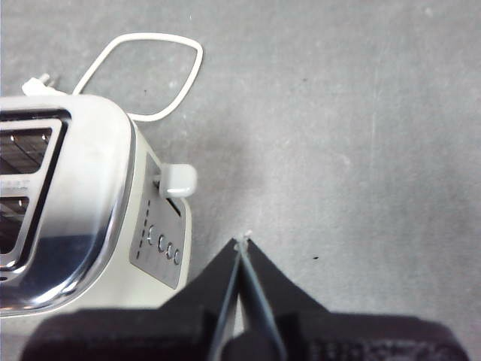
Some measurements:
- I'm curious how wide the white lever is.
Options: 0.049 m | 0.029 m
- 0.029 m
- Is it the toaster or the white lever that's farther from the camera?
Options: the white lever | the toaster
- the white lever
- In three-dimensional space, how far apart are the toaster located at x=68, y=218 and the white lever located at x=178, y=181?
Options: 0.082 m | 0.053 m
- 0.082 m
